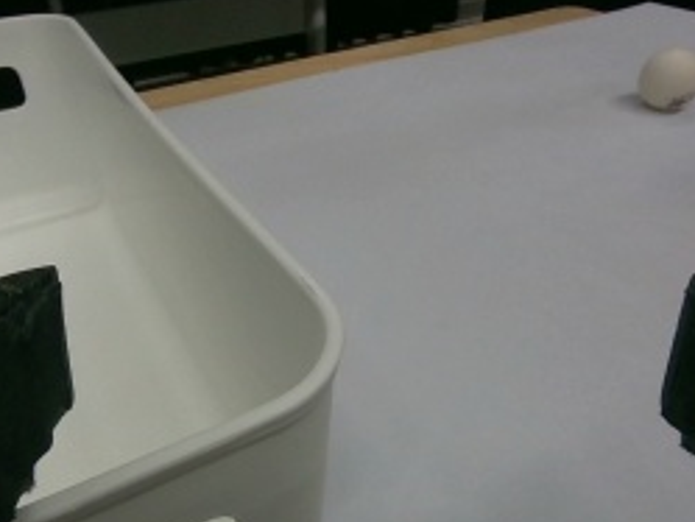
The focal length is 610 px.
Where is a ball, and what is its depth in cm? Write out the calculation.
Pixel: (671, 76)
Endpoints: (671, 48), (671, 110)
Size in pixels = 110 - 48 = 62 px
Actual size ≈ 4.0 cm
Depth = focal length · actual size / size in pixels = 610 · 4.0 / 62 = 39.4 cm
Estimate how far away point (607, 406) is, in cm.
21.5
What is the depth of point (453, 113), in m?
0.427
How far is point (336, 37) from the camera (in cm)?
205.5
